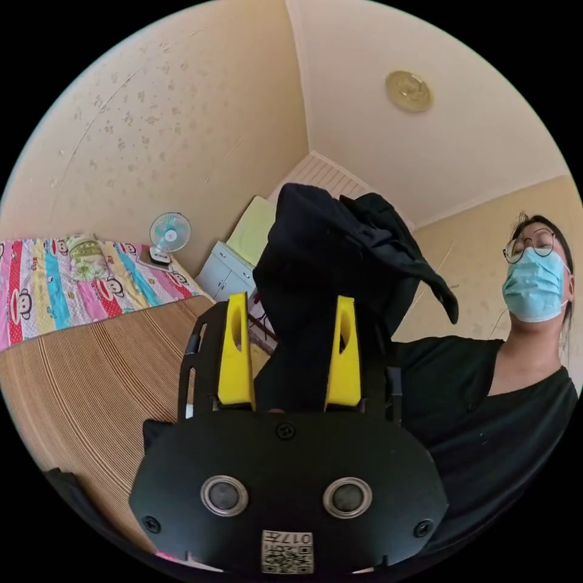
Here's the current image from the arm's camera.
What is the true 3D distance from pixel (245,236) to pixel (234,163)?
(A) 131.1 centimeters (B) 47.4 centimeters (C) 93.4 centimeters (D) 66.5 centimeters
A
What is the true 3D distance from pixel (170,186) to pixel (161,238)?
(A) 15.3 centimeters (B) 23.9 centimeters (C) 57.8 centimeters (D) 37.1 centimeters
C
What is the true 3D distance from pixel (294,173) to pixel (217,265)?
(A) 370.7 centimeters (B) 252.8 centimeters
B
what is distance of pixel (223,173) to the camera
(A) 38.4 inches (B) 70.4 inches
B
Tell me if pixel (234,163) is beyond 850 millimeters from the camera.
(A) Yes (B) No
A
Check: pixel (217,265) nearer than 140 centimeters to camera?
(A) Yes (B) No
B
